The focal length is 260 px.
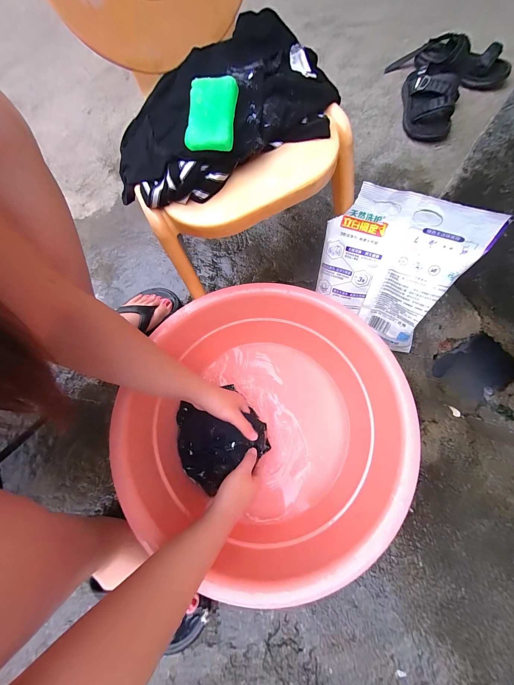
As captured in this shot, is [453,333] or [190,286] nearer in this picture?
[190,286]

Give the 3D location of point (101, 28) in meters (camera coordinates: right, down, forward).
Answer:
(-0.196, -0.397, 0.323)

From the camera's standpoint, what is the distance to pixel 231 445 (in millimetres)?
431

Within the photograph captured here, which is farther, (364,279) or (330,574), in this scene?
(364,279)

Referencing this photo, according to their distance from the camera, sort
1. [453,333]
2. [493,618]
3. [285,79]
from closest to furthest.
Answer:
1. [285,79]
2. [493,618]
3. [453,333]

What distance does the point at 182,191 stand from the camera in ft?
1.105

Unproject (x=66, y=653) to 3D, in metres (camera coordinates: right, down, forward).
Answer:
(-0.150, 0.244, 0.200)

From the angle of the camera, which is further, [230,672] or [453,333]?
[453,333]

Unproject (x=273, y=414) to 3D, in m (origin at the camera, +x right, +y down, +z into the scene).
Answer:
(0.033, 0.148, 0.527)

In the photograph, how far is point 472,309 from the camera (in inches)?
22.45

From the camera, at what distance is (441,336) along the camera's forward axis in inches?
22.67

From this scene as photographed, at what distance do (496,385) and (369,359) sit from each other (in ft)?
1.570

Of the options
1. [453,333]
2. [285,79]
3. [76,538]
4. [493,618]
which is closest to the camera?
[76,538]

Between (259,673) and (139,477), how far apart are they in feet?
1.096

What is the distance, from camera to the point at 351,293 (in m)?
0.504

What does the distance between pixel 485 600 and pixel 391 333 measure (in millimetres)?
440

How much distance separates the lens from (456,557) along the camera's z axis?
42.0 centimetres

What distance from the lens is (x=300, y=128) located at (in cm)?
34.8

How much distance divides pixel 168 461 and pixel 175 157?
479mm

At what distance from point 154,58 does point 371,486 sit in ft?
2.348

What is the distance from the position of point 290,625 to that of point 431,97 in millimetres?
1079

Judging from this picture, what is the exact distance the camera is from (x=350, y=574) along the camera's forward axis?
315 mm

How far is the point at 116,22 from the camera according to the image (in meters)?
0.351
